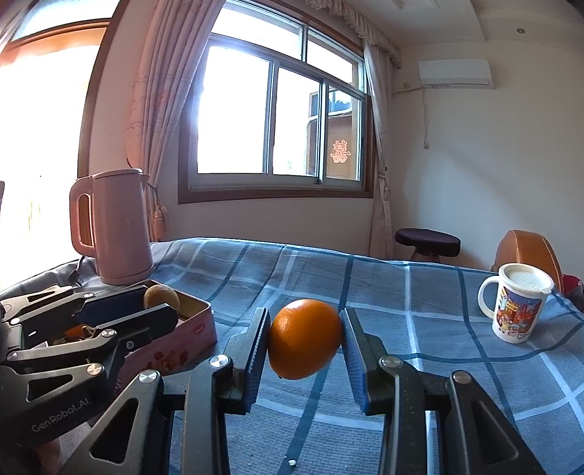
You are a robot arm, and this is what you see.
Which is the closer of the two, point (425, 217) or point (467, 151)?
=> Point (467, 151), by the look of it.
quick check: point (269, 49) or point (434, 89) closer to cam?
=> Point (269, 49) is nearer.
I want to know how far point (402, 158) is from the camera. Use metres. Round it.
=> Looks like 2.3 metres.
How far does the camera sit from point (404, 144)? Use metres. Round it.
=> Maybe 2.3 metres.
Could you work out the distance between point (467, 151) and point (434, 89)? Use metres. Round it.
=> They're about 0.8 metres apart.
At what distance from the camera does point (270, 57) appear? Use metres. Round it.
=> Close to 1.4 metres.
